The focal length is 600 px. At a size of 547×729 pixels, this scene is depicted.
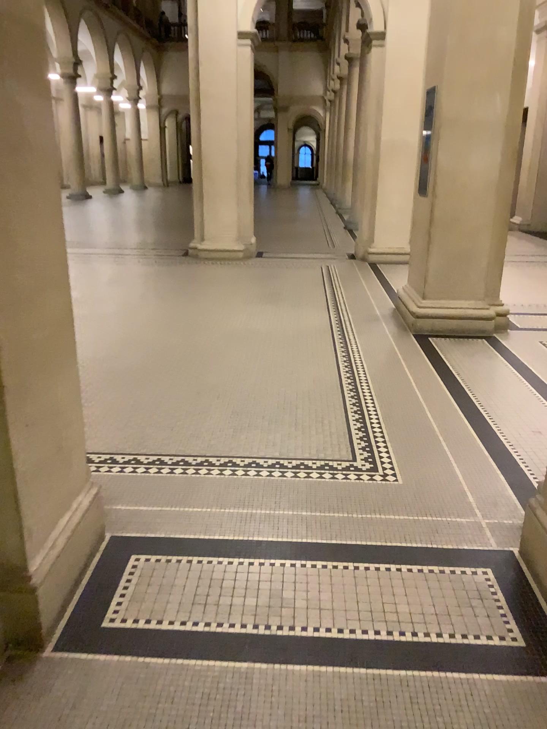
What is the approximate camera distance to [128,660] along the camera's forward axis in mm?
1845

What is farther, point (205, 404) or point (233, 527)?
point (205, 404)

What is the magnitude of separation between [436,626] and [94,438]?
2.05 meters

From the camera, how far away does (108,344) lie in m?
4.89

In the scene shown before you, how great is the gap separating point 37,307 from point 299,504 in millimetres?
1453

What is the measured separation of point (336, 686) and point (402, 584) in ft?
1.75

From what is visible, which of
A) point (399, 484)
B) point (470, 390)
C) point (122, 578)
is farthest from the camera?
point (470, 390)

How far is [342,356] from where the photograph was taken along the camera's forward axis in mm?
4656

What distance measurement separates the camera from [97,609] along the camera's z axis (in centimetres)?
206

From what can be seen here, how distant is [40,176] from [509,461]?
2.54 metres

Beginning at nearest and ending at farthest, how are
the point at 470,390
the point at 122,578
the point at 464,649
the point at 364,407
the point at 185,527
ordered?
the point at 464,649, the point at 122,578, the point at 185,527, the point at 364,407, the point at 470,390

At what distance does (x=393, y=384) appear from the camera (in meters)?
4.12

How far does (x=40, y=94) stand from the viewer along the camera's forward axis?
70.7 inches

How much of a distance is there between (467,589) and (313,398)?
6.07ft

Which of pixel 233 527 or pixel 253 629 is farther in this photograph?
pixel 233 527

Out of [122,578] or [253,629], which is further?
[122,578]

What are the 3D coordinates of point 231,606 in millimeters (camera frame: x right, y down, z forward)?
(-143, 863, 2086)

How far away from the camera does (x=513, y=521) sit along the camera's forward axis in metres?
2.57

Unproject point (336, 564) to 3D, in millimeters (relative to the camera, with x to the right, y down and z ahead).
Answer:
(243, 791, 2307)

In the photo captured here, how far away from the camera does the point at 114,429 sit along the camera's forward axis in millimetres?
3420

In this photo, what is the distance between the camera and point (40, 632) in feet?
6.19

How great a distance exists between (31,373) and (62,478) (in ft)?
1.55

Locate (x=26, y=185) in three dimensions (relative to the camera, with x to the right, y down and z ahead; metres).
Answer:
(-0.71, -0.50, 1.75)
